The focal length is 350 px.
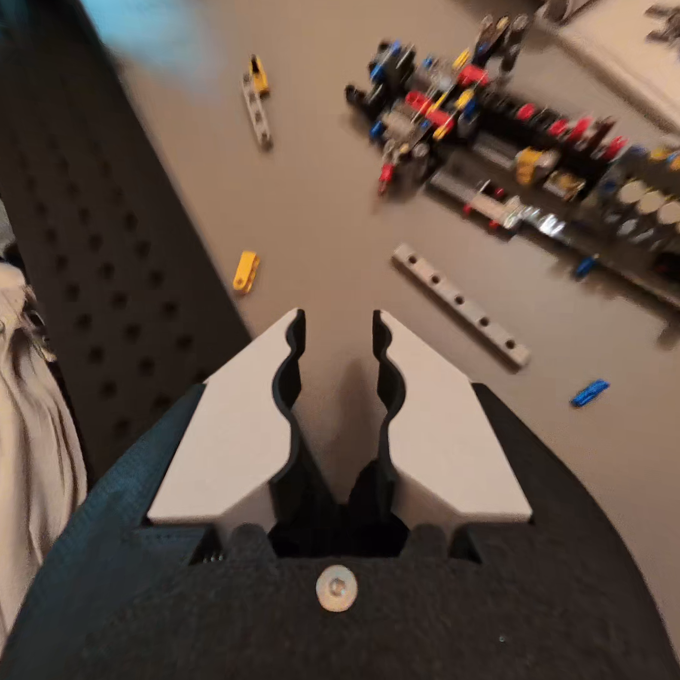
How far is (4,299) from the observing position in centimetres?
22.3

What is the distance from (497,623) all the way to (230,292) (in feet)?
0.633

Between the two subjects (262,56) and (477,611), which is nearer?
(477,611)

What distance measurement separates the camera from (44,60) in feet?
0.795

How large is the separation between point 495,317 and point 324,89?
0.587ft

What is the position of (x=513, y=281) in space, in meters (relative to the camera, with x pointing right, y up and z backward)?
(0.089, 0.030, -0.178)

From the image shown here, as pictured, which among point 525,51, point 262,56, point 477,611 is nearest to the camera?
point 477,611

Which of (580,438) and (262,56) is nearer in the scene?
(580,438)

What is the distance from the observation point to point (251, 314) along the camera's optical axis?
19.9cm

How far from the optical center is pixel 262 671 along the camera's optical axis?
0.041 metres

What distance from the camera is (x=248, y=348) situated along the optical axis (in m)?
0.109

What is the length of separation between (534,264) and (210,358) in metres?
0.172

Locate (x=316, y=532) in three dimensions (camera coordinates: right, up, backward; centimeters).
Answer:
(-1.0, -8.5, -15.1)

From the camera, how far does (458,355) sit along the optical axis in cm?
17.5

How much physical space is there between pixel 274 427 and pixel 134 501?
30 millimetres

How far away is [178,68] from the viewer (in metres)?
0.250

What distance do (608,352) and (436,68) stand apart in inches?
7.13

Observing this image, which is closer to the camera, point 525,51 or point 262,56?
point 525,51

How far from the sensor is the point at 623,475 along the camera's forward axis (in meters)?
0.151

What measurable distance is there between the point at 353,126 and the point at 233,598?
0.237 m

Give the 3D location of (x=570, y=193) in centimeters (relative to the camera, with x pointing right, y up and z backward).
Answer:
(11.5, 7.3, -17.5)

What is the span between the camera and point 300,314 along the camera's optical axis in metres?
0.130

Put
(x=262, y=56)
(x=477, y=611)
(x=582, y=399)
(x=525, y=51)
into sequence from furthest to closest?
(x=262, y=56), (x=525, y=51), (x=582, y=399), (x=477, y=611)
